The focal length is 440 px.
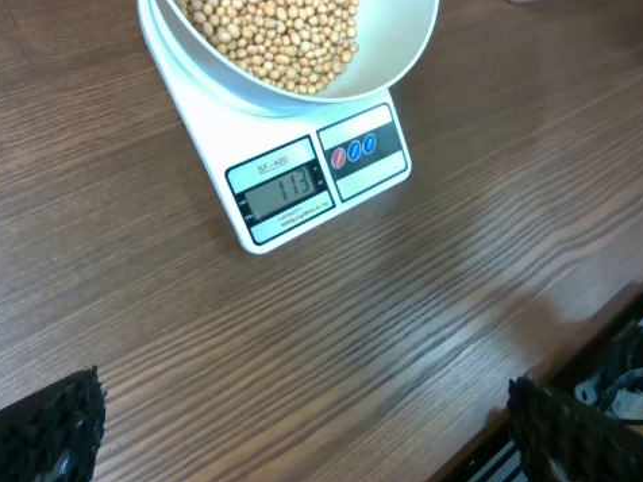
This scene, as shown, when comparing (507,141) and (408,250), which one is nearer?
(408,250)

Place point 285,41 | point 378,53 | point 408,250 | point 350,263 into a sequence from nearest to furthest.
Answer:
point 285,41 → point 378,53 → point 350,263 → point 408,250

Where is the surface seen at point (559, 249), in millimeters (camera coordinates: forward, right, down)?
(442, 240, 8)

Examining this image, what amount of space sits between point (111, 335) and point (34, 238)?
0.072 meters

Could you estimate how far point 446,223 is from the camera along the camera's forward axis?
1.252ft

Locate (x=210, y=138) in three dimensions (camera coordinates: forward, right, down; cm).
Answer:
(27.1, -6.9, -6.3)

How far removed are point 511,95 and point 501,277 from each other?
0.570 ft

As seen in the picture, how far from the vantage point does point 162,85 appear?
0.283 m

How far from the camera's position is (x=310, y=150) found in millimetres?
305

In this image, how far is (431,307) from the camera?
1.222 feet

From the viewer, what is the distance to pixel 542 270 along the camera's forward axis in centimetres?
43.1

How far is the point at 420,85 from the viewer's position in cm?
37.3

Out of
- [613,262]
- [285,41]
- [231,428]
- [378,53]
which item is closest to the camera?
[285,41]

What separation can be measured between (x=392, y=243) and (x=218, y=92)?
181 millimetres

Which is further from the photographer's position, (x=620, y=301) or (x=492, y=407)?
(x=620, y=301)

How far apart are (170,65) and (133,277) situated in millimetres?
131

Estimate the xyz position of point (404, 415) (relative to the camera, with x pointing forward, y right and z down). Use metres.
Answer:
(0.359, 0.068, 0.143)

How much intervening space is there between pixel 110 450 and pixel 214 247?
140 millimetres

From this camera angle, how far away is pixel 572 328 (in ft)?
1.468

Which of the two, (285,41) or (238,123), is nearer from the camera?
(285,41)

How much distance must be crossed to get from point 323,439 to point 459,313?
0.158 meters

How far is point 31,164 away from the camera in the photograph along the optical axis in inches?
9.89

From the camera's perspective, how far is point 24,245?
0.249 m
